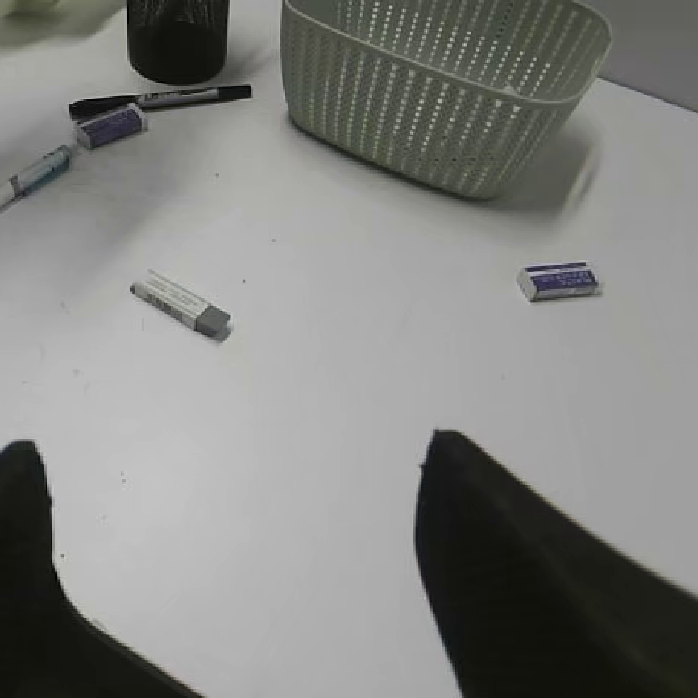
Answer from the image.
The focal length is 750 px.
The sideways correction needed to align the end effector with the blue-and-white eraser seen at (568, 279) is 8.1 in right.
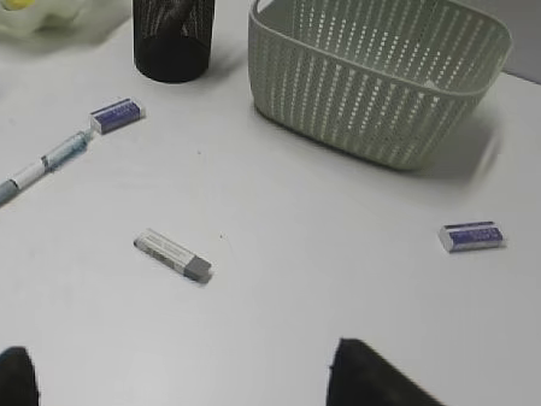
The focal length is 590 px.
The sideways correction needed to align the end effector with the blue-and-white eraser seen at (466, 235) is 8.8 in right.
